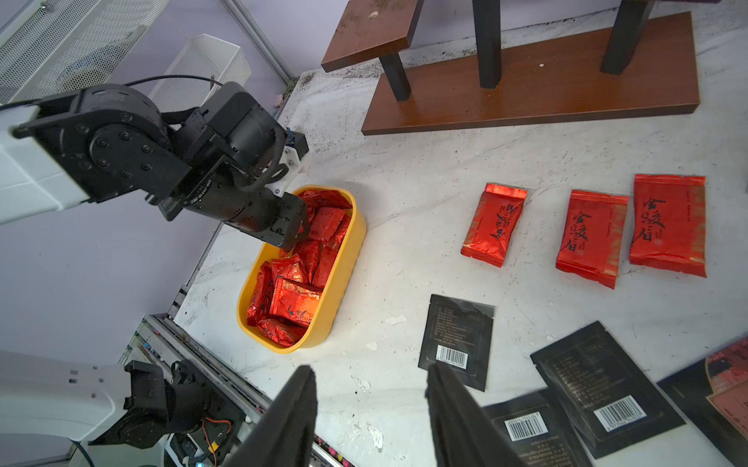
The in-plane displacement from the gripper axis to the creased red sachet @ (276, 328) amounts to 137 mm left and 205 mm down.
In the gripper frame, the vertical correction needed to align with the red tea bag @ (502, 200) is 40 mm down.
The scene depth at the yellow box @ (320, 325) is 367 mm.
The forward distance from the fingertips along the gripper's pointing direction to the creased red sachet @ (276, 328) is 218 mm.
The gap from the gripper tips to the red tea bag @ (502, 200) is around 330 mm.
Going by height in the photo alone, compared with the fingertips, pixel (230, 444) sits lower.
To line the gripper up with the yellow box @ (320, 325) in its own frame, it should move 70 mm left and 189 mm down.
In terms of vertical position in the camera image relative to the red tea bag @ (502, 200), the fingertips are further down.
